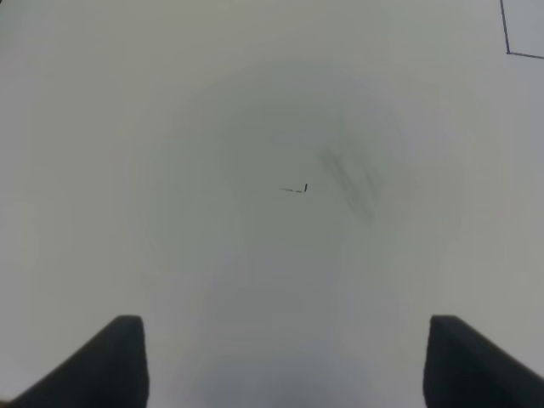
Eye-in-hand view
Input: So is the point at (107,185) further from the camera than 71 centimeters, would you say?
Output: No
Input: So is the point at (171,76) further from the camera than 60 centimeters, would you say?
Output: No
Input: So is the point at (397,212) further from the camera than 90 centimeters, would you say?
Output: No
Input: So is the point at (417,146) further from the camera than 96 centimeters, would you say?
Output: No
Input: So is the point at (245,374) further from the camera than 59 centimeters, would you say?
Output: No
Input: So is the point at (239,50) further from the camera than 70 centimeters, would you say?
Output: No
